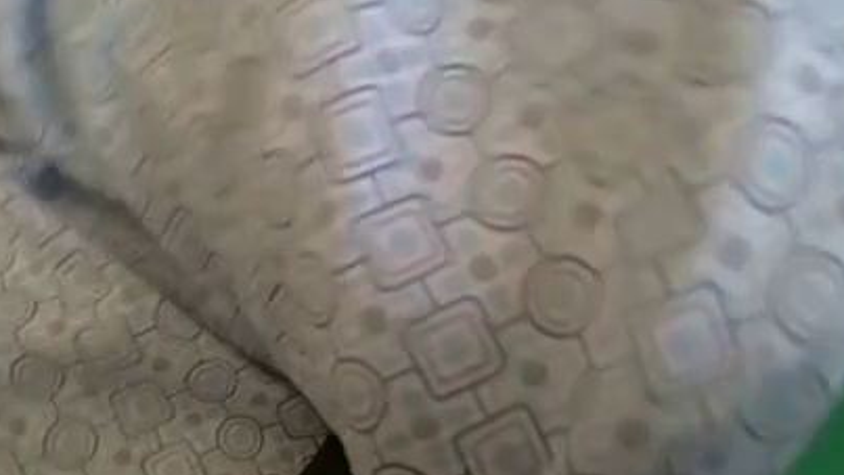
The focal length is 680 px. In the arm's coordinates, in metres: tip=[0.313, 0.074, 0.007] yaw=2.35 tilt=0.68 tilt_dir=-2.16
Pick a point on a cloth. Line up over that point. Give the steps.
Cloth: pixel (474, 214)
Where the gripper would land: (427, 444)
Offset right in the picture ≈ 0.008 m
Offset up in the picture ≈ 0.021 m
Picture right, in the arm's axes = (cos(yaw), sin(yaw)) = (cos(2.35), sin(2.35)) = (-0.703, 0.711)
Picture up, in the arm's axes = (-sin(yaw), cos(yaw)) = (-0.711, -0.703)
Move = offset right * picture right + offset up * picture up = 0.008 * (-0.703, 0.711) + 0.021 * (-0.711, -0.703) = (-0.021, -0.009) m
New position = tip + move = (0.313, 0.074) + (-0.021, -0.009) = (0.292, 0.065) m
Distance to move = sqrt((-0.021)^2 + (-0.009)^2) = 0.023 m
Lined up already (within 0.02 m)? 0.023 >= 0.02, so no
